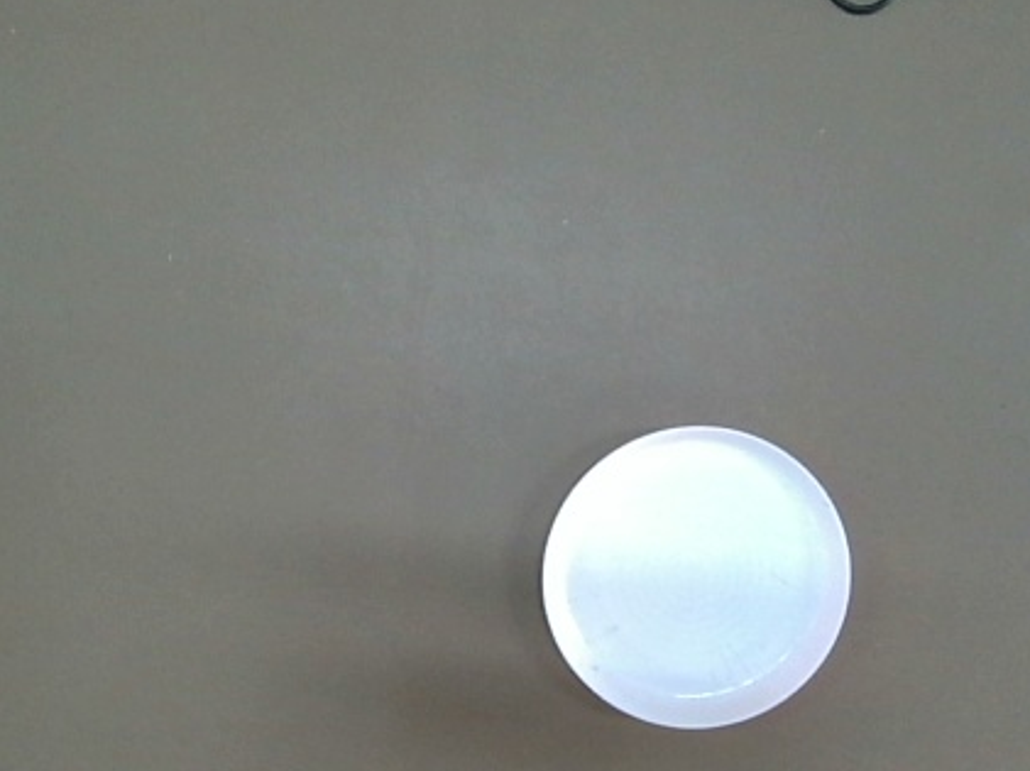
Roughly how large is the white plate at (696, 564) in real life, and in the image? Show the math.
Physical size ≈ 18.4 cm
Opposite edges: (544, 577), (850, 577)
Size in pixels = 850 - 544 = 306 px
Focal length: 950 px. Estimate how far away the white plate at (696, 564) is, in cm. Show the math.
Distance from the camera = focal length · physical size / size in pixels = 950 · 18.4 / 306 = 57.1 cm
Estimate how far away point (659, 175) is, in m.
0.564
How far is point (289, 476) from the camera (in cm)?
59.1
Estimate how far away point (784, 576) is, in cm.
58.2
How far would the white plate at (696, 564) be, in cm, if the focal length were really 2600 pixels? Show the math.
Distance from the camera = focal length · physical size / size in pixels = 2600 · 18.4 / 306 = 156.3 cm
